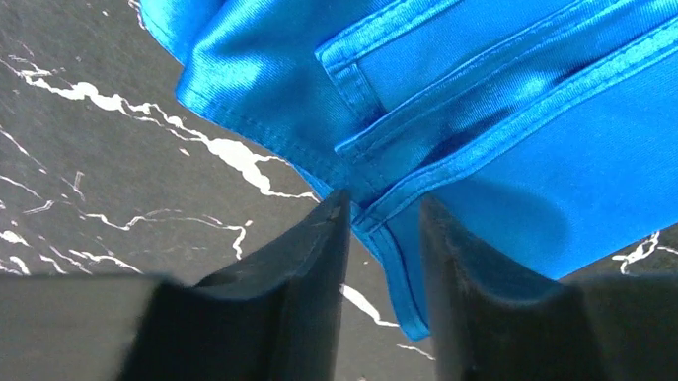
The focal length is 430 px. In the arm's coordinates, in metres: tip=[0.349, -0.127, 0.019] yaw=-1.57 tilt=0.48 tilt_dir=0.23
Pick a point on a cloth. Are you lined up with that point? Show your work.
Cloth: pixel (540, 64)
Spot straight below the gripper: (382, 198)
Error right in the image: about 0.046 m
Error up in the image: about 0.050 m
Image right, in the arm's axes = (cos(yaw), sin(yaw)) = (cos(-1.57), sin(-1.57)) = (0.001, -1.000)
Image up, in the arm's axes = (-sin(yaw), cos(yaw)) = (1.000, 0.001)
Move = error right * image right + error up * image up = 0.046 * (0.001, -1.000) + 0.050 * (1.000, 0.001) = (0.050, -0.046) m
New position = tip + move = (0.349, -0.127) + (0.050, -0.046) = (0.399, -0.173) m
Length of the move = sqrt(0.050^2 + (-0.046)^2) = 0.068 m
Lined up (within 0.02 m)? 0.068 >= 0.02, so no
